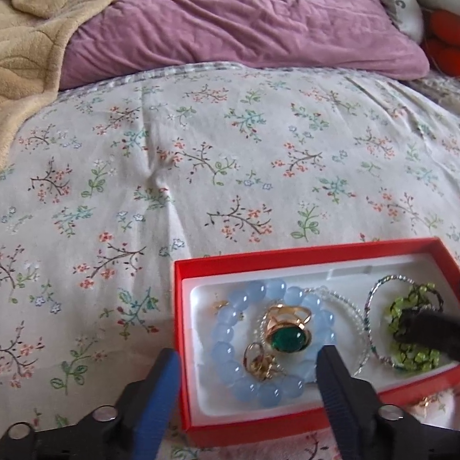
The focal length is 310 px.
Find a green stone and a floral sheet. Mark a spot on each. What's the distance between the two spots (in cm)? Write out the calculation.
Green stone: at (289, 339), depth ≈ 15.2 cm
Floral sheet: at (46, 266), depth ≈ 21.8 cm
Gap across the image ≈ 19.3 cm
Depth gap = 21.8 − 15.2 = 6.6 cm
Distance = √(gap across the image² + depth gap²) = √(19.3² + 6.6²) = 20.4 cm
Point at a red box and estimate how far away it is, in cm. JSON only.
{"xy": [309, 420], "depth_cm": 13.1}
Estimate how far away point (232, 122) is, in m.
0.32
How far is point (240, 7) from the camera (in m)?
0.43
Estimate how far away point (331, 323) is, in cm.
16.7
